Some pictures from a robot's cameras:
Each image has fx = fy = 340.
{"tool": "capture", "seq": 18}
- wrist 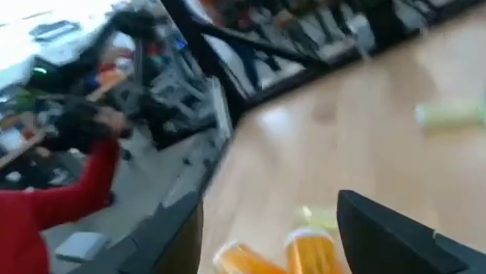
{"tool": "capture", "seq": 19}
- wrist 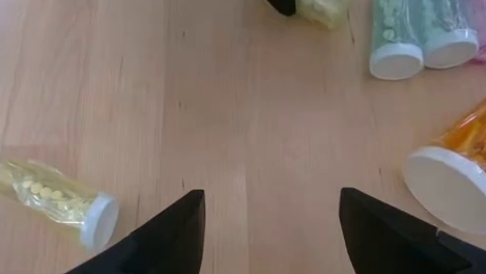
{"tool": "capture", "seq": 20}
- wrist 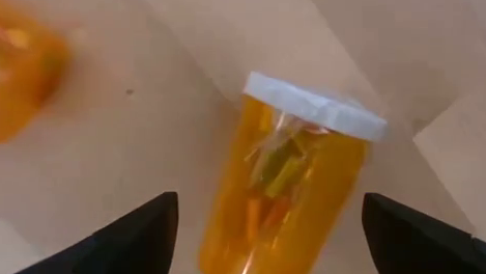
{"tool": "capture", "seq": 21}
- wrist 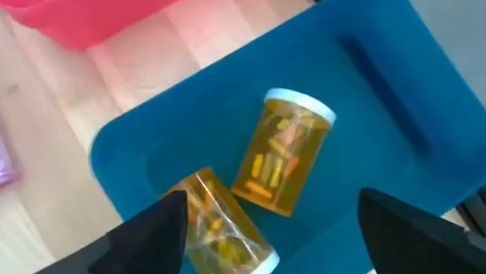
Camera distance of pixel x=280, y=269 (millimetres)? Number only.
210
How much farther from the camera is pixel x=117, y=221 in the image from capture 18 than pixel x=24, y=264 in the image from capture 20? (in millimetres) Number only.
2350
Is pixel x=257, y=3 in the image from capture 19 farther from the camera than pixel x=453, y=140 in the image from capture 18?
no
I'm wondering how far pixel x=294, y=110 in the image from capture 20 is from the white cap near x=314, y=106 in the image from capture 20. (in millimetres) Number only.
5
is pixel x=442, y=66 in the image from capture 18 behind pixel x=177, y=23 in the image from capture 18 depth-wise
no
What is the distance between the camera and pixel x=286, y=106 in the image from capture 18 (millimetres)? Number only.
697
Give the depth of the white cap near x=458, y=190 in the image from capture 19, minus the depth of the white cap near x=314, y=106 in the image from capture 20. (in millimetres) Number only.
55
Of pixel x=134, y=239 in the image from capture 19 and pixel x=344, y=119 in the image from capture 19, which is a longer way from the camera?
pixel x=344, y=119 in the image from capture 19
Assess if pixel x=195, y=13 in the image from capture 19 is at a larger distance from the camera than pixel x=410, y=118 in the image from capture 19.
yes
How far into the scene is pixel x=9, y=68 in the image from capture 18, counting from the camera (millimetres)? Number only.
3288
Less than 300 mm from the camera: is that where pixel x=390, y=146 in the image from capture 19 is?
yes
